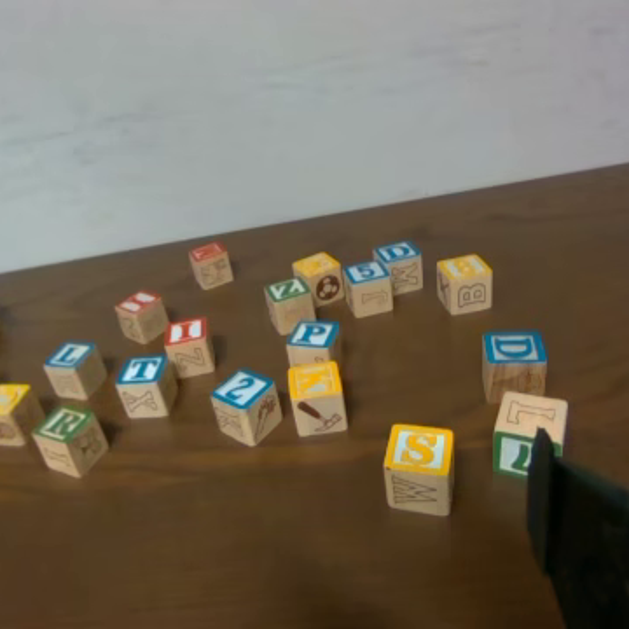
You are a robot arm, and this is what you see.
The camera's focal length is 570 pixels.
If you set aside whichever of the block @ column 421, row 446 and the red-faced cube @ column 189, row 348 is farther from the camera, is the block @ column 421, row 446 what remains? Yes.
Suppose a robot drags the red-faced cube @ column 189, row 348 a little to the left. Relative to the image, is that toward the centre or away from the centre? Away from the centre.
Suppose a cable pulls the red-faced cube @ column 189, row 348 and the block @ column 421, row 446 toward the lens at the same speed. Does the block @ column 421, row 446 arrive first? Yes.
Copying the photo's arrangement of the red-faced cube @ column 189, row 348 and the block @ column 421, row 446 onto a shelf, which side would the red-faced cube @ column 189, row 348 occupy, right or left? Left.
